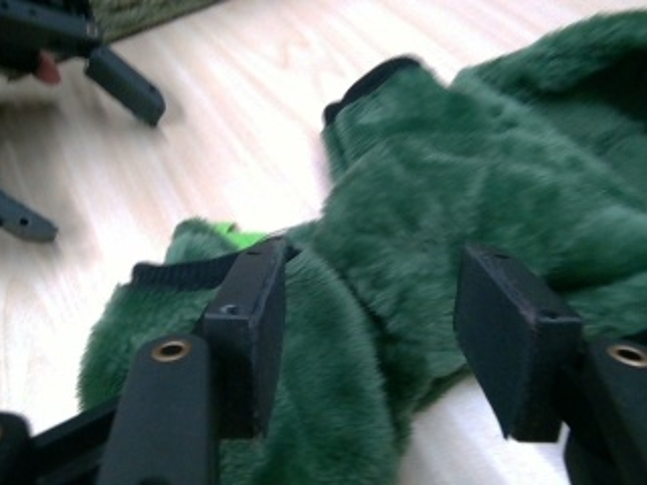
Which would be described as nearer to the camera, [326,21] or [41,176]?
[41,176]

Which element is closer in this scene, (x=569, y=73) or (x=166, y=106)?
(x=569, y=73)

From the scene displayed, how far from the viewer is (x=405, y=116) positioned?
17.3 cm

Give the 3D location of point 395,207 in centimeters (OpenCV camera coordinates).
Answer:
(2.3, -1.1, 13.9)

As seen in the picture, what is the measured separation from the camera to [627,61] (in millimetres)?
175

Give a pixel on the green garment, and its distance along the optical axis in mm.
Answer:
(508, 190), 133 mm

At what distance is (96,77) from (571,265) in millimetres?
229

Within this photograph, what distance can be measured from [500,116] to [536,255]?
7.2 cm

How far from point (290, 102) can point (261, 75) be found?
3.1 cm

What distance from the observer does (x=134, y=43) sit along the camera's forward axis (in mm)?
289

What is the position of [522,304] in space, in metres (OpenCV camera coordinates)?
(0.032, 0.010, 0.070)

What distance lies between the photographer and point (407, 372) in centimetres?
12.7

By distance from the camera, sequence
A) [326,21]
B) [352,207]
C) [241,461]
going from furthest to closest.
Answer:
[326,21] → [352,207] → [241,461]

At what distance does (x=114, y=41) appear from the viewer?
0.291 meters

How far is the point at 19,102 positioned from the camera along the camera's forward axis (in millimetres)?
268

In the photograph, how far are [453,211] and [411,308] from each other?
3.4cm

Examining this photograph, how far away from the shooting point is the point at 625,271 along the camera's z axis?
0.118 meters

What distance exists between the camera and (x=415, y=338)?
125 mm
